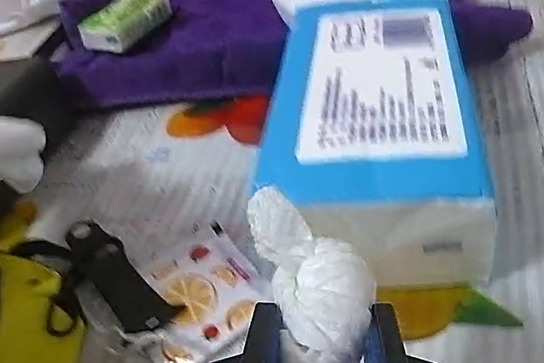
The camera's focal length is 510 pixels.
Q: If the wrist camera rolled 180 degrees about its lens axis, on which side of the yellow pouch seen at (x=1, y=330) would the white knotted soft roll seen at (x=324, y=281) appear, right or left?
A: Left.
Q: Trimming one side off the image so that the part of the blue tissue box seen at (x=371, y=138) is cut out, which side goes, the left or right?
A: Right.
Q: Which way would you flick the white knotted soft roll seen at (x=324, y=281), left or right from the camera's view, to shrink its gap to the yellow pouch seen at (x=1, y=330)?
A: Left.
